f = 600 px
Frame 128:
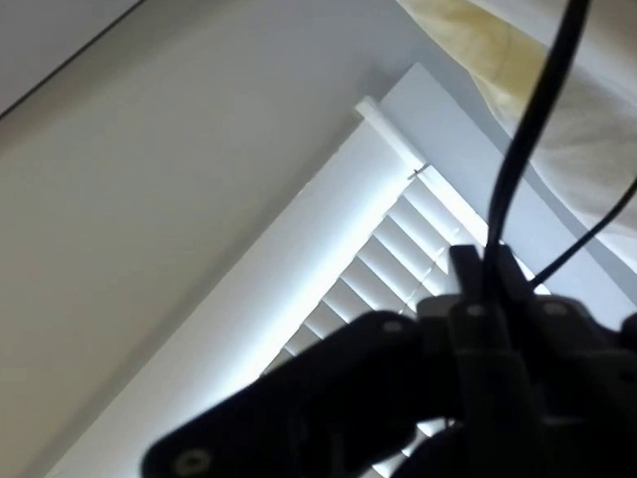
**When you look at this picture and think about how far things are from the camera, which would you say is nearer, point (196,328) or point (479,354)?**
point (479,354)

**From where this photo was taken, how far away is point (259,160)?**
96.6 cm

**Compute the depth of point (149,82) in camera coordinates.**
92.9 cm

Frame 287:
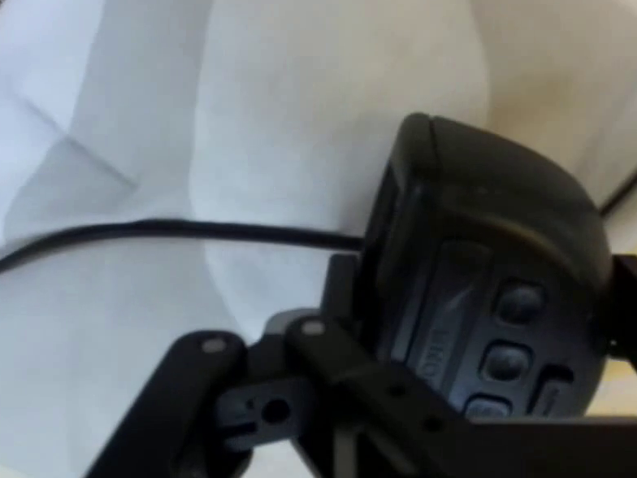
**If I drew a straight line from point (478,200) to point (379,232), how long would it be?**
2.7 cm

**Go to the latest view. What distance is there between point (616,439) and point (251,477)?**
15.8 cm

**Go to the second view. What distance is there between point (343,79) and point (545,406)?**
10.2 cm

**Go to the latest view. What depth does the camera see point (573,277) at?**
12.2 cm

